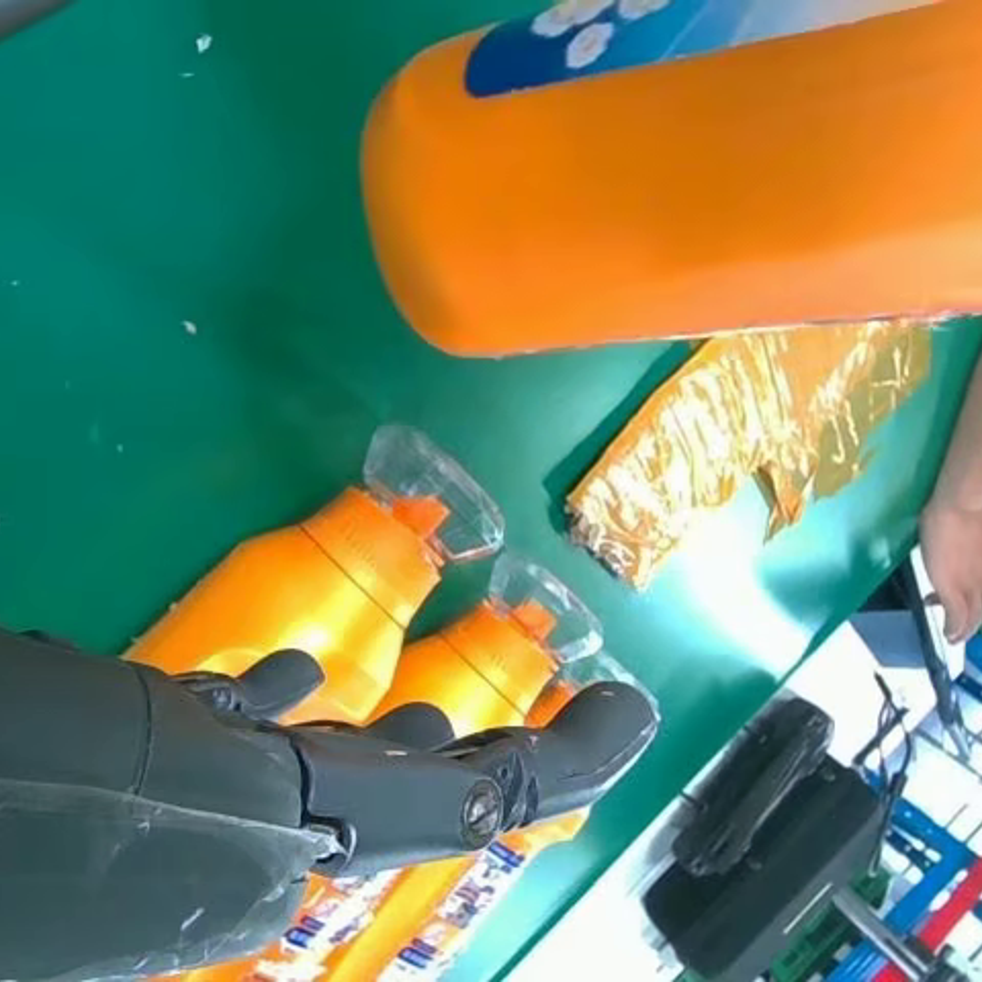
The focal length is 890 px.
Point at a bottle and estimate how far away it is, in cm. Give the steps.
Location: (320, 588)
Endpoints: (267, 534), (393, 669)
Apparent size = √((393 - 267)² + (669 - 534)²) = 185 px
Real size ≈ 6.9 cm
Depth = focal length × real size / apparent size = 890 × 6.9 / 185 = 33.2 cm
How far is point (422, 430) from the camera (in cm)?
36.1
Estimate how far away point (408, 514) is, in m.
0.337
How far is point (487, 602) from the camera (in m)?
0.427
